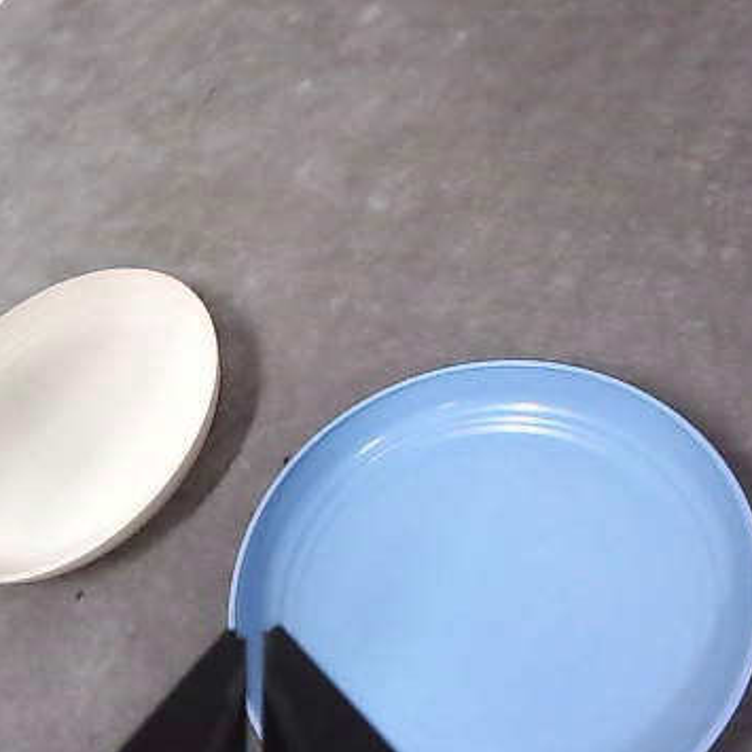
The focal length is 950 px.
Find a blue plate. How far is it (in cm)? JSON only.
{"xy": [513, 556], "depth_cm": 38.0}
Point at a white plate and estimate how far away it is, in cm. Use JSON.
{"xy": [60, 428], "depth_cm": 53.9}
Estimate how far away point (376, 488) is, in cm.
41.9
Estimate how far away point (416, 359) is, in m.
0.462
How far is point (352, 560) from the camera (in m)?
0.405
